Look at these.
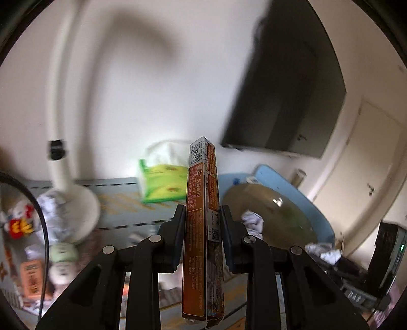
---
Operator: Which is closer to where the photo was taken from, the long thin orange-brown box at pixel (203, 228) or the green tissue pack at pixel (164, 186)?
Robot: The long thin orange-brown box.
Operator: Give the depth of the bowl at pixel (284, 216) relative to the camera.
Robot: Approximately 0.388m.
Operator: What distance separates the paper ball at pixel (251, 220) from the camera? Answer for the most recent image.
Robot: Approximately 0.325m.
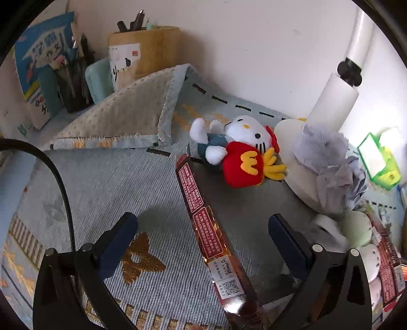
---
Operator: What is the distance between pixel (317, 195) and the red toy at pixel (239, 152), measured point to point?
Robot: Approximately 0.090m.
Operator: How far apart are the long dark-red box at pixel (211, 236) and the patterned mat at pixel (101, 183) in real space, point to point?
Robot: Approximately 0.110m.
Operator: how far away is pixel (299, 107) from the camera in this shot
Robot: Approximately 0.212m.
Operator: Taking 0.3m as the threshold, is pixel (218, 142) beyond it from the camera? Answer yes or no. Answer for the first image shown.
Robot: Yes.
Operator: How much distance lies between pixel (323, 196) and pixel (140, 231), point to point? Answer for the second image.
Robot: Approximately 0.155m.
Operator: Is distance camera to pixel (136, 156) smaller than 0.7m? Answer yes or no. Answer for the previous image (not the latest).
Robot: Yes.
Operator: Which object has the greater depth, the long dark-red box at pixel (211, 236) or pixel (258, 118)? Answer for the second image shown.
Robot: Pixel (258, 118).
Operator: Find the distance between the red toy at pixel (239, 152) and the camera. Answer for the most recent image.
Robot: Approximately 0.119m.
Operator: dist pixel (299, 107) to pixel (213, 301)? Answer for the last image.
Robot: Approximately 0.283m.
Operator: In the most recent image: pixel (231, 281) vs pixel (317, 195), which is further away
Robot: Pixel (317, 195).
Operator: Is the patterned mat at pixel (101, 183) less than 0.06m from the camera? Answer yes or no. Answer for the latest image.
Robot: No.
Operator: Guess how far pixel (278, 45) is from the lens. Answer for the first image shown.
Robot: Approximately 0.232m.
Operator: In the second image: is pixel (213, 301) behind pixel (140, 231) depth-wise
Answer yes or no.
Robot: No.
